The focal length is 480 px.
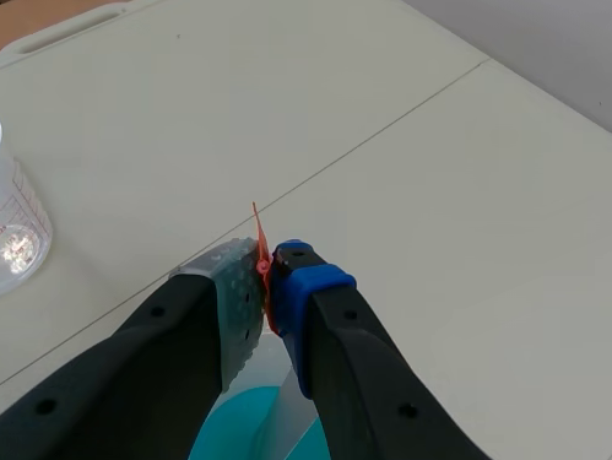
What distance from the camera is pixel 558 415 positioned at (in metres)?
0.269

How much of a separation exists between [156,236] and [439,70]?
28.2 cm

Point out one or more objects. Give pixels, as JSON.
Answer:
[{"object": "orange handle", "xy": [261, 259]}]

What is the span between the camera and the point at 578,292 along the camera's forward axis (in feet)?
1.025

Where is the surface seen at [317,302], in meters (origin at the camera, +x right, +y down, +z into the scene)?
(0.002, 0.015, 0.096)

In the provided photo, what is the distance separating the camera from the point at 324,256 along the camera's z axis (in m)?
0.323

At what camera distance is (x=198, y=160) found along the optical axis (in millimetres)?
365

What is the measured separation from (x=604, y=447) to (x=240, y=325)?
25.5 cm

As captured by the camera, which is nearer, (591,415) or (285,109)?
(591,415)

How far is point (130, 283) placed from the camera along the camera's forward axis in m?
0.308

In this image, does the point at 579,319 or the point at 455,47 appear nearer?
the point at 579,319

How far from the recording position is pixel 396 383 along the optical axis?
70 mm

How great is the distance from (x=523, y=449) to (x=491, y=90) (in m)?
0.292

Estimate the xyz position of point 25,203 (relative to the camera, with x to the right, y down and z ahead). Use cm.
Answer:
(-15.9, -1.5, 27.2)

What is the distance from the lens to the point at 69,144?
1.213 ft

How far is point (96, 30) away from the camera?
1.454 feet

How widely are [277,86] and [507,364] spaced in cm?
28.0

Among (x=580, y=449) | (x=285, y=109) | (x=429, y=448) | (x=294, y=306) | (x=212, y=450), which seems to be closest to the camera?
(x=429, y=448)
